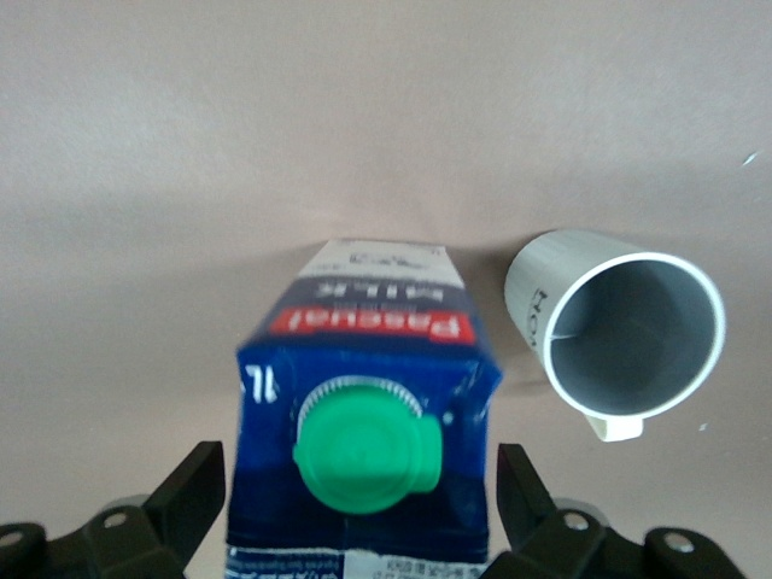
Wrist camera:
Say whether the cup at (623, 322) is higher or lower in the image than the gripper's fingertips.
higher
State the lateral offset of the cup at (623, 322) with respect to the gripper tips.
right by 6 in
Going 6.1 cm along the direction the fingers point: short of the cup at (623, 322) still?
yes
